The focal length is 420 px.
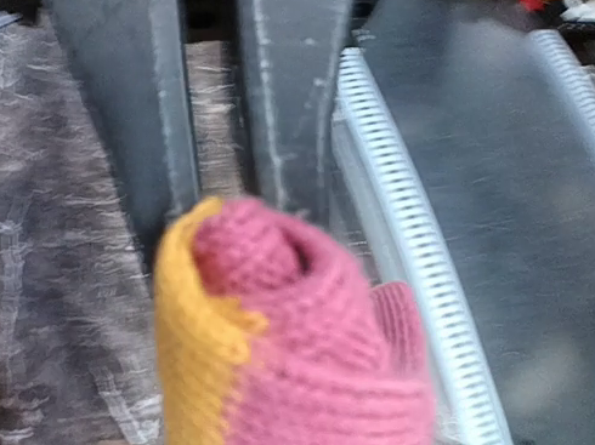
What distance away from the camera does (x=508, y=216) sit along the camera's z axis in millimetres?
437

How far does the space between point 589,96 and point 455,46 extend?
0.237 m

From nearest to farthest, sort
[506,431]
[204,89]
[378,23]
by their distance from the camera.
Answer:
[506,431] → [204,89] → [378,23]

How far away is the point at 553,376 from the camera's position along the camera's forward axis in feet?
1.228

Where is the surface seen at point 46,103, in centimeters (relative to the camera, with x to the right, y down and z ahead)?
(-32.9, -15.7, 46.5)

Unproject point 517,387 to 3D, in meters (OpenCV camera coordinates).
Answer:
(0.230, 0.171, 0.370)

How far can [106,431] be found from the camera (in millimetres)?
339

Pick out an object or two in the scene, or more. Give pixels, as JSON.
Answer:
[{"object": "sock", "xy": [300, 382]}]

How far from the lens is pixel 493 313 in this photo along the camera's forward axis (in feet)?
1.303

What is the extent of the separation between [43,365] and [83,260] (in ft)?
0.396

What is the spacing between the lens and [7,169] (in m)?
0.430

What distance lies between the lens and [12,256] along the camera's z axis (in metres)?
0.392

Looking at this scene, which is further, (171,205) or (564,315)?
(564,315)

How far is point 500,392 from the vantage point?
36.8 cm

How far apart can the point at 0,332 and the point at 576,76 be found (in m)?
0.858

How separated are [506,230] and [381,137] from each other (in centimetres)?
17.9

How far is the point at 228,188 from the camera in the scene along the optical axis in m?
0.432

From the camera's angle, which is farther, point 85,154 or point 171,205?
point 85,154
